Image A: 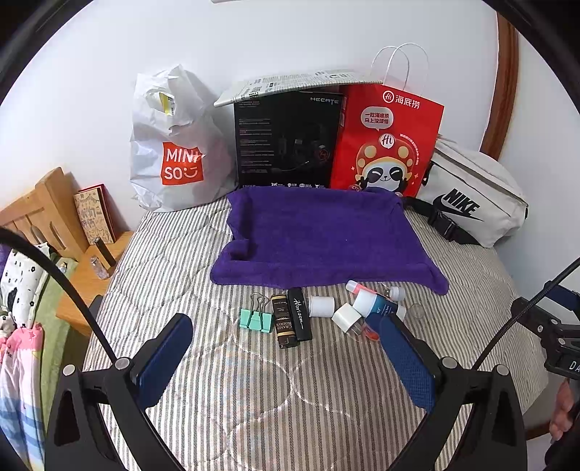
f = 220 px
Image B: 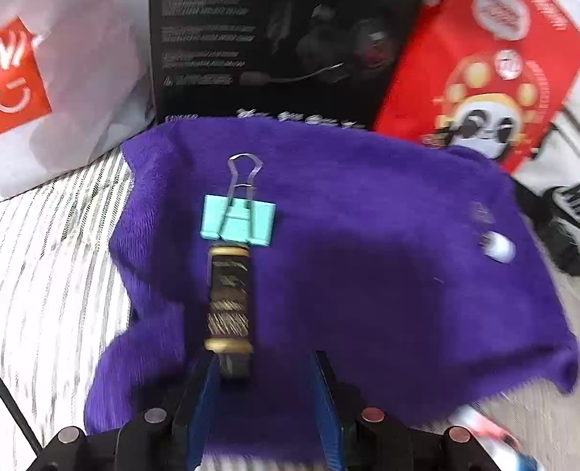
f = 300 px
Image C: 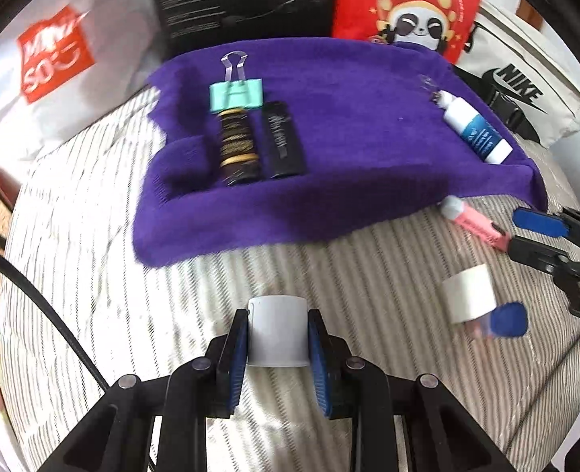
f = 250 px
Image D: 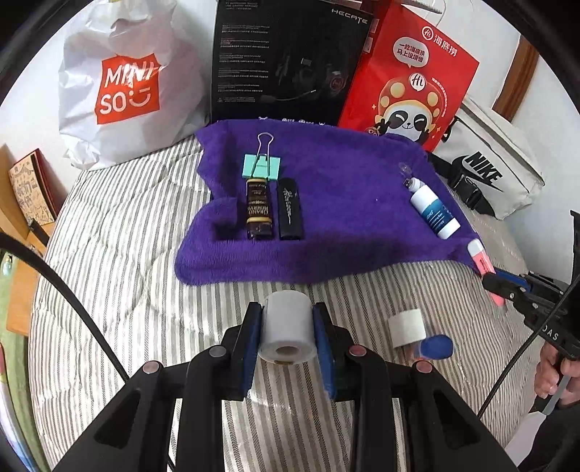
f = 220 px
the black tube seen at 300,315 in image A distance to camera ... 29.0 centimetres
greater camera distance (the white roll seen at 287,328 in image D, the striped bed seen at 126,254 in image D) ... The striped bed
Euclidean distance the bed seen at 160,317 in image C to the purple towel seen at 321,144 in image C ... 15.9 centimetres
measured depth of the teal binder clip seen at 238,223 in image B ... 17.9 centimetres
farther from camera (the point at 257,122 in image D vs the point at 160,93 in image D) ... The point at 257,122 in image D
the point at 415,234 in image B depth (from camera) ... 22.2 centimetres
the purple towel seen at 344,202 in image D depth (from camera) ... 25.0 centimetres
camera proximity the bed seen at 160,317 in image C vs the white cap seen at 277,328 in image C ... The white cap
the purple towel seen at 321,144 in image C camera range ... 17.4 centimetres
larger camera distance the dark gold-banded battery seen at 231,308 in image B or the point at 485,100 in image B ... The point at 485,100 in image B
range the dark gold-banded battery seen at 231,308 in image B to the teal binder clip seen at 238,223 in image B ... 5.6 centimetres
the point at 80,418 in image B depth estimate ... 10.5 centimetres
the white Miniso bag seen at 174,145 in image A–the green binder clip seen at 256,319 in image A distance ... 33.2 centimetres
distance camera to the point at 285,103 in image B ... 24.9 centimetres
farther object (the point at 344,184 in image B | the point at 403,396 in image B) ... The point at 344,184 in image B
